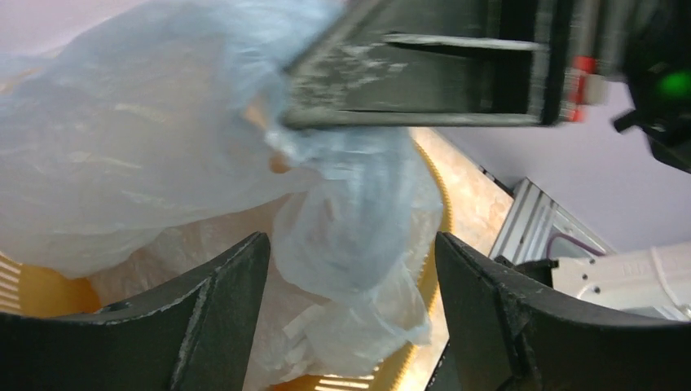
Q: Looking down from my wrist, is the green light off to my left? Write 1 for yes and 0 for no.
A: 0
Q: Along the approach vector, what's the offset from the TCP to the green light?
A: 7.3 centimetres.
